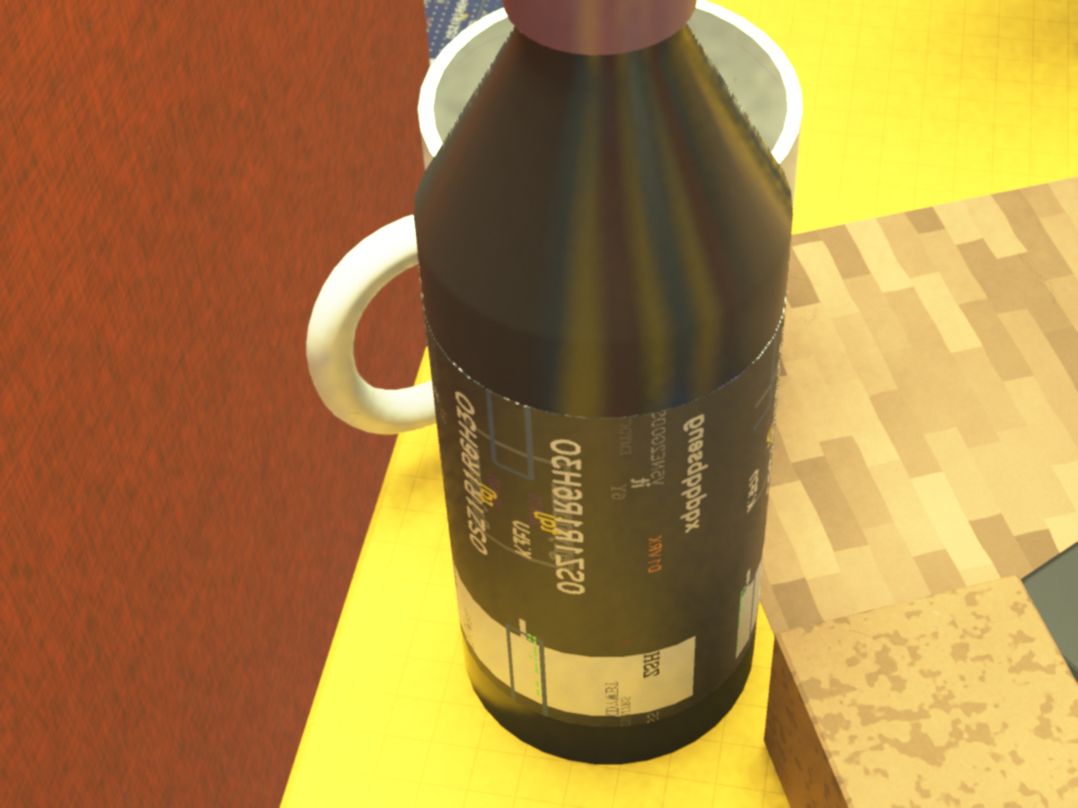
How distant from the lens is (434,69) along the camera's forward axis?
40.8cm

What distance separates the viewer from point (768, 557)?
424 millimetres

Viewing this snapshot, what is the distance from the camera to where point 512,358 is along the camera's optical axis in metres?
0.303

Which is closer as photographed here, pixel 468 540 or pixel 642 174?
pixel 642 174

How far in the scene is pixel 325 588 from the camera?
1.384 meters

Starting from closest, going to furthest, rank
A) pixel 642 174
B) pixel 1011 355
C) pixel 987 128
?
pixel 642 174 < pixel 1011 355 < pixel 987 128

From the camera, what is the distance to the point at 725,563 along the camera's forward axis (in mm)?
352

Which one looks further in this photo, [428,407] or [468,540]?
[428,407]

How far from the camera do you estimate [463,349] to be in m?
0.311

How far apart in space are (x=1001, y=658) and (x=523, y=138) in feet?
0.474

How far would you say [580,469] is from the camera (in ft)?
1.045

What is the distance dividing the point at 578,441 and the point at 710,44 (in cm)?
14.6

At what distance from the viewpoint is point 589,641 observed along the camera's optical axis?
1.169 ft

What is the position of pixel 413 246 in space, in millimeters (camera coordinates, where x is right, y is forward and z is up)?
(-26, 388, 33)

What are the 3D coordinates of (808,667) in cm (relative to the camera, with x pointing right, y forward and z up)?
(5.1, 35.6, -5.0)

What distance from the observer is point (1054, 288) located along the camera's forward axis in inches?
18.84

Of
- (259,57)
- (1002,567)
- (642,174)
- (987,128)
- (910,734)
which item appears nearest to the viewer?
(642,174)

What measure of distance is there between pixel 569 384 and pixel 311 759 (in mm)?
131

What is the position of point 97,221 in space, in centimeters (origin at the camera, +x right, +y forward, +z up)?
(-20.9, 88.2, 8.7)

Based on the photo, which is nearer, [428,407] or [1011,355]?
[428,407]

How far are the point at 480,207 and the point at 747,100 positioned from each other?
0.146 metres

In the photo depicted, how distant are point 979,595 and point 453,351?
0.122 m

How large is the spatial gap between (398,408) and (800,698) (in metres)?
0.120
